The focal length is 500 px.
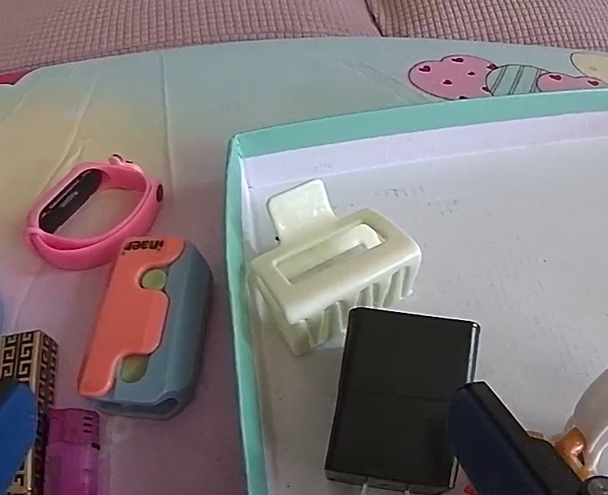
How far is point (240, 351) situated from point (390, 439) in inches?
2.08

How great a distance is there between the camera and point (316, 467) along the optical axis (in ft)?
0.49

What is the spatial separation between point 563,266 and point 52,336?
21.6 cm

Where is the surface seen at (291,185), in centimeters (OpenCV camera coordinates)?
(-0.5, -2.8, 22.6)

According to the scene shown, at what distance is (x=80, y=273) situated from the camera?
8.09 inches

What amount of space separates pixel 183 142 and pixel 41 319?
0.12 metres

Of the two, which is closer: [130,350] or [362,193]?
[130,350]

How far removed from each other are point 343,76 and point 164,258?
0.17 m

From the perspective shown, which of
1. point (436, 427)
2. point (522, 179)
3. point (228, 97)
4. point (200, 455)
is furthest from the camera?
point (228, 97)

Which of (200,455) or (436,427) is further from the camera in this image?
(200,455)

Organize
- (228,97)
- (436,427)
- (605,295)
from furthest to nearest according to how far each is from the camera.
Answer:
(228,97)
(605,295)
(436,427)

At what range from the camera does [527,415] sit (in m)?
0.15

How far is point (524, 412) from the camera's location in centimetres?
15.4

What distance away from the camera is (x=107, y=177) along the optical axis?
230 millimetres

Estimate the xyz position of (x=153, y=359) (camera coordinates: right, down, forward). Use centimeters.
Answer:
(-5.0, 3.8, 15.9)

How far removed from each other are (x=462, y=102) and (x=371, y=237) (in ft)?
0.29

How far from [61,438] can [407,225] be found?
160 millimetres

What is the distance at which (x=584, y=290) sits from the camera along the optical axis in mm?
182

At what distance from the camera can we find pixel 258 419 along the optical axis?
14.8 cm

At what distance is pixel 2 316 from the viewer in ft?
0.62

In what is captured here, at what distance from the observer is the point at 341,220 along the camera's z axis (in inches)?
7.18

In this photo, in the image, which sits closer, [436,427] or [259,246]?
[436,427]

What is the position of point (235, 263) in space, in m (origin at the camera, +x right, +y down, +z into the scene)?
(-0.024, 0.006, 0.173)
